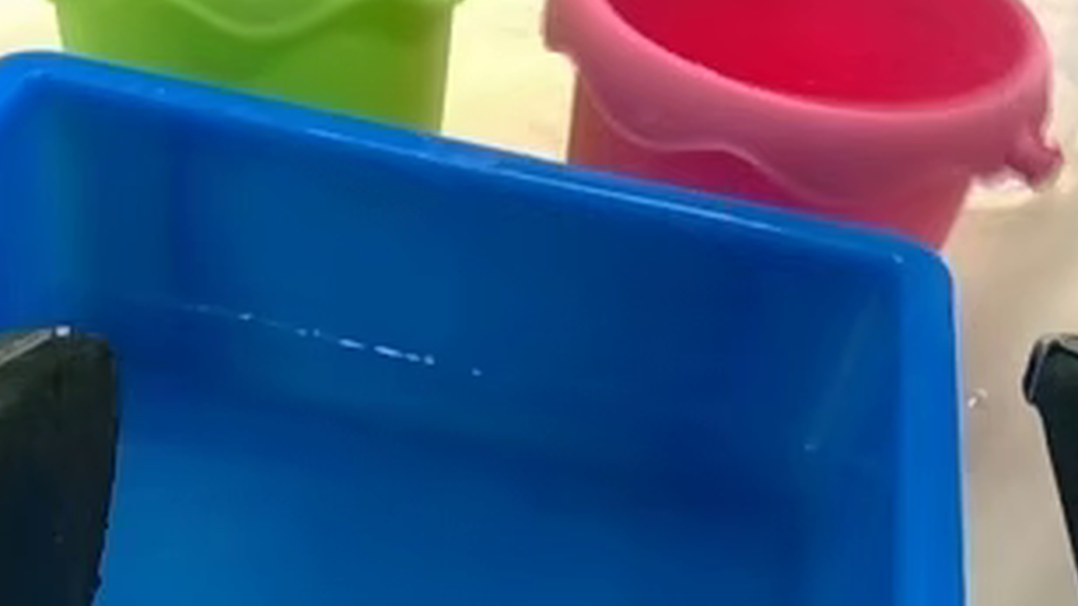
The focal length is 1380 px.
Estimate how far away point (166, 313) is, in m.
0.301
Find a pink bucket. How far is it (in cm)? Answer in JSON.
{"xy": [799, 57], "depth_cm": 36.5}
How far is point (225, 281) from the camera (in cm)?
29.4
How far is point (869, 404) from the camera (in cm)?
26.4
